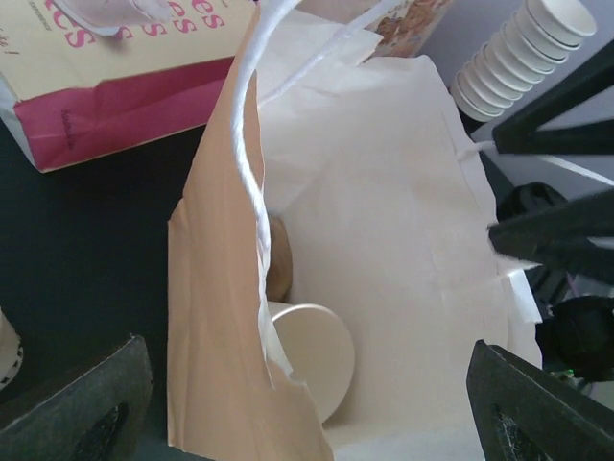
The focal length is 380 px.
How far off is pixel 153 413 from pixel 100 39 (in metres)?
0.34

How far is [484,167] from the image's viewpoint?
0.65 metres

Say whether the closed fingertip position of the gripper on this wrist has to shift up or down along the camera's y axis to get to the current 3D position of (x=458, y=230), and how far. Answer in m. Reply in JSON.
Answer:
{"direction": "up", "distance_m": 0.034}

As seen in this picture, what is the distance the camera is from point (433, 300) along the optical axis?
23.3 cm

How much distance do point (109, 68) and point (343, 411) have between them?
349 mm

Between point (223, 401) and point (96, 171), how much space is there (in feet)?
1.02

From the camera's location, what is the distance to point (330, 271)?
333 mm

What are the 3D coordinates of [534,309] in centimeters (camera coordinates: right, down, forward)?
(11.0, 3.7, 18.1)

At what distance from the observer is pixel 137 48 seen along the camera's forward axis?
35.0 centimetres

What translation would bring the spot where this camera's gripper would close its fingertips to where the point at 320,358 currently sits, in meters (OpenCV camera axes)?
(0.009, 0.060, 0.184)

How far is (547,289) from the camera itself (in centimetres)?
57.9

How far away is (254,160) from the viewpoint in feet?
0.46

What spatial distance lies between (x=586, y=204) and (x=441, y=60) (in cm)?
67.0

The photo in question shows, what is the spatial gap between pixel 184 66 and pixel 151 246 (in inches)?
7.20

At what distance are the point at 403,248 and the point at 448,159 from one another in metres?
0.07

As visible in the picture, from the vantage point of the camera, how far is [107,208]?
38.7cm

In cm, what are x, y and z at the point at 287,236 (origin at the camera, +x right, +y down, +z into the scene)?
(-2.2, 0.4, 40.2)

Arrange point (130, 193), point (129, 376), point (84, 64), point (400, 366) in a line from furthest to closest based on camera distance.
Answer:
point (130, 193), point (84, 64), point (400, 366), point (129, 376)

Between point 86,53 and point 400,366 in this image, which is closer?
point 400,366

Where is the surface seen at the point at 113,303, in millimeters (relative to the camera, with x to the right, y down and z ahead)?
(-183, 66, 352)

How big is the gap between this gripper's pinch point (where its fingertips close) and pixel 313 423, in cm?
2.9

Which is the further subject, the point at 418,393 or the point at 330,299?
the point at 330,299

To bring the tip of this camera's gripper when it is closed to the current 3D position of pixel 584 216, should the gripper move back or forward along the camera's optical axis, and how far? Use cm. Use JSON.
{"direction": "forward", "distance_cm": 2.6}

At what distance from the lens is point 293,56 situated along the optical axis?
0.21 meters

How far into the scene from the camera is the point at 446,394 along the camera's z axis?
214 mm

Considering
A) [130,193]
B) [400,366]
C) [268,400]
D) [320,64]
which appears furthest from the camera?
[130,193]
